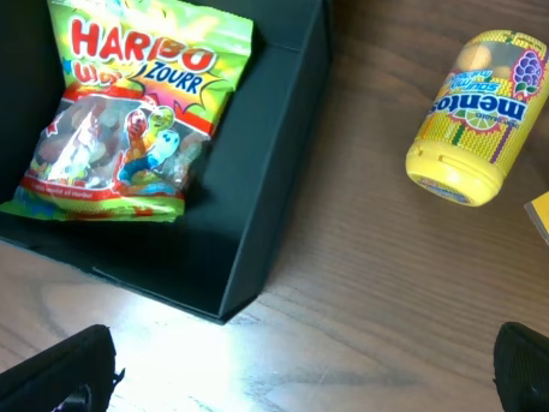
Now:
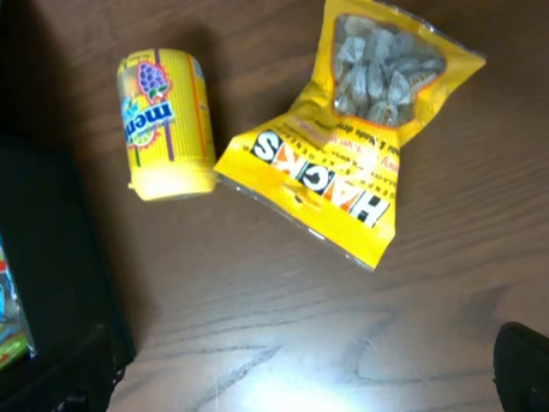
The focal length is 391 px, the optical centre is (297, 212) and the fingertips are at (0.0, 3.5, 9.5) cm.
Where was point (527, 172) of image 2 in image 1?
out of view
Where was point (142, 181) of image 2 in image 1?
[438, 159]
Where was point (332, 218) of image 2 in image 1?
out of view
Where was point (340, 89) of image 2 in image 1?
out of view
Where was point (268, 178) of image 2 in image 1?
out of view
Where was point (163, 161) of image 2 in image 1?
[484, 158]
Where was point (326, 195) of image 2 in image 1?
out of view
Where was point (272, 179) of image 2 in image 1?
out of view
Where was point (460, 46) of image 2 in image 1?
out of view
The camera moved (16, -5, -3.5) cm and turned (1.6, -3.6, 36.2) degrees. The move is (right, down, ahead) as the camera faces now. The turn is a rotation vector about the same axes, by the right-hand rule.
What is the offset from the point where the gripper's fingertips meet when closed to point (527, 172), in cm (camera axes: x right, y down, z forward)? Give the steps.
In image 1: out of view, so can't triangulate
Estimated depth: about 25.2 cm
Right of the camera: about 15.0 cm
Down from the camera: about -2.6 cm
Offset = (right, down, depth) - fingertips = (15.0, -2.6, 25.2) - (0.0, 3.5, 9.5) = (15.0, -6.1, 15.7) cm
Between the fingers? no
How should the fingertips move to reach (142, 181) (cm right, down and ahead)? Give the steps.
In image 1: (438, 159)
Lens distortion: small
Without the rotation = (438, 159) rotated by (-1.6, 3.6, -36.2) degrees = (407, 87)
Disparity in x = 407 - 142 = 265 px
Pixels from centre = 407 - 297 = 110 px
Depth = (focal length * move right - pixels from centre * move ahead) / disparity = (391 * 16 - 110 * (-3.5)) / 265 = (6256 - (-385)) / 265 = 6641 / 265 = 25.1 cm
Right of the camera = (x - centre x) * depth / focal length = (142 - 297) * 25.1 / 391 = -10.0 cm
Down from the camera = (y - centre y) * depth / focal length = (181 - 212) * 25.1 / 391 = -2.0 cm
Offset = (right, down, depth) - fingertips = (-10.0, -2.0, 25.1) - (0.0, 3.5, 9.5) = (-10.0, -5.5, 15.6) cm
Between the fingers? no
